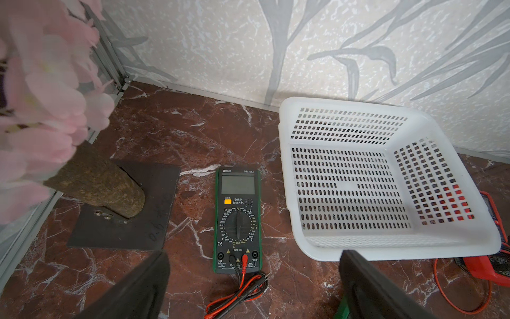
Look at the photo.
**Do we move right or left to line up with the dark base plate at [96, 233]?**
left

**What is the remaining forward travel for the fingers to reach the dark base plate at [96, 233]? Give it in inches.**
5.7 in

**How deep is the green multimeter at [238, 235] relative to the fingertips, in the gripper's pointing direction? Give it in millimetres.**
149 mm

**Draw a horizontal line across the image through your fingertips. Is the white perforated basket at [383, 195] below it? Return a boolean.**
false

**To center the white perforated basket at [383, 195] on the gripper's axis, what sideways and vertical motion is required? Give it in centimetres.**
right by 28.9 cm / down by 16.0 cm

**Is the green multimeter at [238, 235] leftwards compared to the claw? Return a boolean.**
true

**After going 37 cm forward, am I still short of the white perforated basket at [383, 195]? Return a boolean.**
false

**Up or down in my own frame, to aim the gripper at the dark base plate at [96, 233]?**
down

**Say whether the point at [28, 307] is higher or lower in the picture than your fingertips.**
lower

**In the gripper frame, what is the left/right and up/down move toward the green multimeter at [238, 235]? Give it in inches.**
left by 1.0 in / down by 6.0 in

